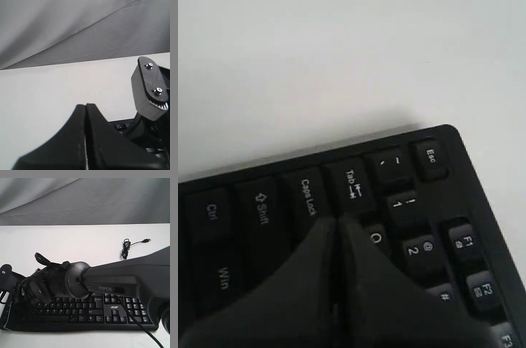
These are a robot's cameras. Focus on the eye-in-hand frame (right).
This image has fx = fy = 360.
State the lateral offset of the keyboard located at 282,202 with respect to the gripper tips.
Should be 2.1 cm to the left.
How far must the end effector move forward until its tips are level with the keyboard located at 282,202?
That'd be 2.7 cm.
